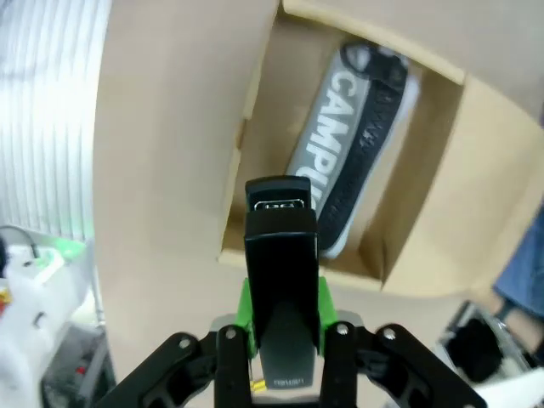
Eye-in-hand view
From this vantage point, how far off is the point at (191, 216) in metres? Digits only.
0.367
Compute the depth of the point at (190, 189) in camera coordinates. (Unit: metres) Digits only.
0.352
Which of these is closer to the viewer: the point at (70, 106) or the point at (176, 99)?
point at (176, 99)
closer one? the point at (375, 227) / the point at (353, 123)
point at (353, 123)
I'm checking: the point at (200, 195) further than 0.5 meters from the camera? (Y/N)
N.
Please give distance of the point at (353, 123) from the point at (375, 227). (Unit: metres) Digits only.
0.168
